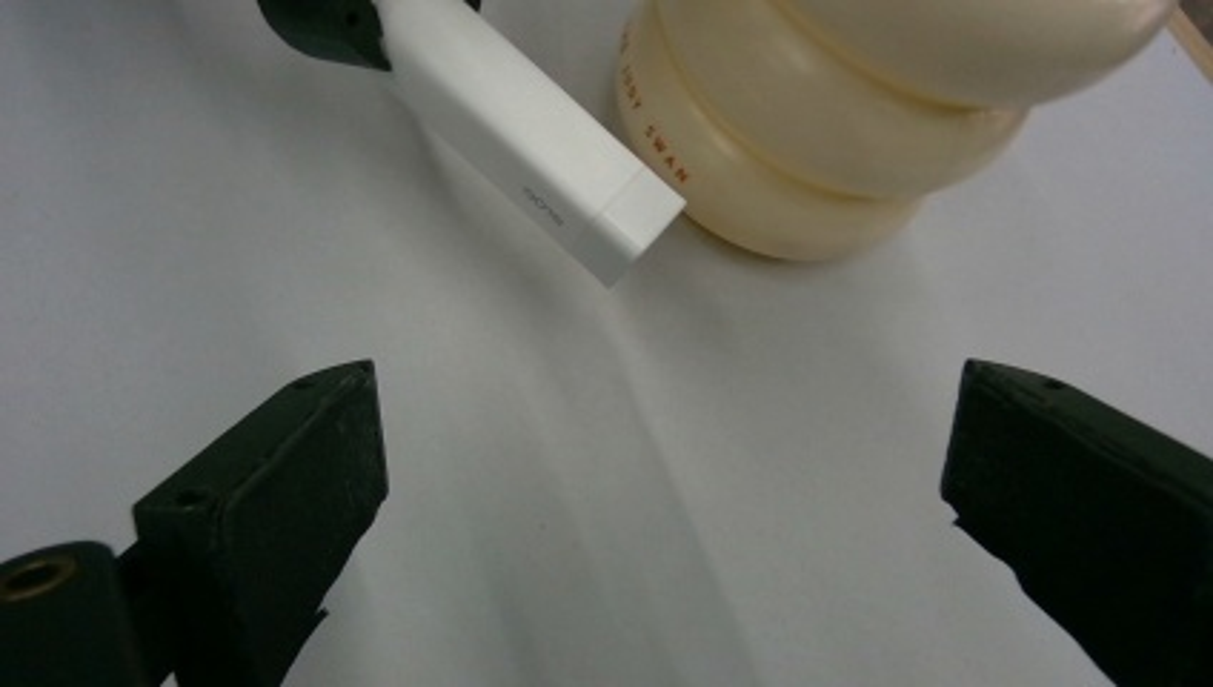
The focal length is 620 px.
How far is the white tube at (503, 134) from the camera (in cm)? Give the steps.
Real size ~ 2.3 cm
Edge pixels: (476, 165), (551, 82)
Size in pixels = sqrt((551 - 476)**2 + (165 - 82)**2) = 112 px
Distance = focal length * real size / size in pixels = 620 * 2.3 / 112 = 12.7 cm
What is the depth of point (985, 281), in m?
0.212
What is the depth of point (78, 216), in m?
0.134
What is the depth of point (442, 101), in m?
0.123
